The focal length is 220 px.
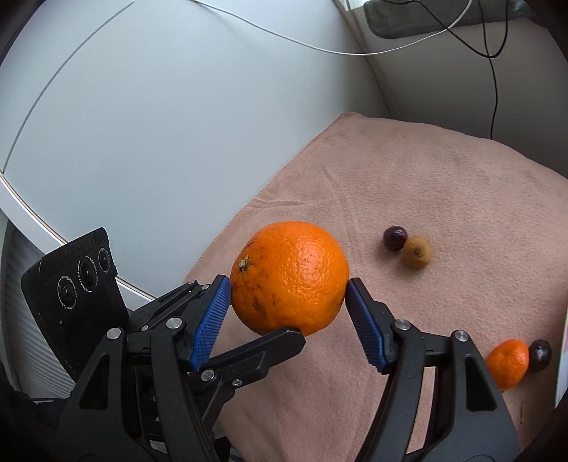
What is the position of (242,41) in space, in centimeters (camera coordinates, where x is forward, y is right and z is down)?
(22.8, -6.2, -26.4)

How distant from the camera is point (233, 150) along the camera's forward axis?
299 millimetres

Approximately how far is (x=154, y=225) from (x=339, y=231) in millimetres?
250

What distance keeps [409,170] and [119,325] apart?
31.5cm

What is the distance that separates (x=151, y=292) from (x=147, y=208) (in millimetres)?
147

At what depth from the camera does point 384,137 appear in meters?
0.274

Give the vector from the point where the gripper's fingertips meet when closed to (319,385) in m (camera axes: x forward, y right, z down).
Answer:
(0.014, 0.026, 0.096)

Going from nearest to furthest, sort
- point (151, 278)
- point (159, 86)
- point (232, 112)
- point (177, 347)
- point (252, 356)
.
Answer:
1. point (177, 347)
2. point (252, 356)
3. point (159, 86)
4. point (232, 112)
5. point (151, 278)

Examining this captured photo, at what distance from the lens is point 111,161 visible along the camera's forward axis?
0.675ft

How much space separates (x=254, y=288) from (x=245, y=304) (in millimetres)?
11

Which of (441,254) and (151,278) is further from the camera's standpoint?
(151,278)

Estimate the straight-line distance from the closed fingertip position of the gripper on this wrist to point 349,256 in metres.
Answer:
0.098

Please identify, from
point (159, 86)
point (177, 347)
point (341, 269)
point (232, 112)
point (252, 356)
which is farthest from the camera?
point (232, 112)

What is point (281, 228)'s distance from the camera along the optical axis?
0.389ft

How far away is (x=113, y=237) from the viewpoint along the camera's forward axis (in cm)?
24.1

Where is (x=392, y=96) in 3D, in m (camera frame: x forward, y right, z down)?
(0.386, 0.237, -0.285)

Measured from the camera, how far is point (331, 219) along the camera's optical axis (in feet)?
0.811

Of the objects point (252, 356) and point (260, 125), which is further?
point (260, 125)

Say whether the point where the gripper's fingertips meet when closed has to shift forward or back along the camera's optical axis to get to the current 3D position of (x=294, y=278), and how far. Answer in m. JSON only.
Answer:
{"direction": "back", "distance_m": 0.030}

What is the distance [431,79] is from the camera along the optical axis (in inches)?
10.45

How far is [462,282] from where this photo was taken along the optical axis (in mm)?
129

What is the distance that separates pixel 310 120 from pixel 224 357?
1.182 ft

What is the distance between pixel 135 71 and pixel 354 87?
0.388m

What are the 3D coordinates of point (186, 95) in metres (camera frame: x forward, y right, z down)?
(0.228, -0.129, -0.169)

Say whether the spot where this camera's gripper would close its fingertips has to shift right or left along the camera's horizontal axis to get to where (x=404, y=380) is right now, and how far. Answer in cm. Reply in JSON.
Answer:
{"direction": "right", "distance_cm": 3.3}

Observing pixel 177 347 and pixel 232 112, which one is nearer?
pixel 177 347

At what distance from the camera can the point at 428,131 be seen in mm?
232
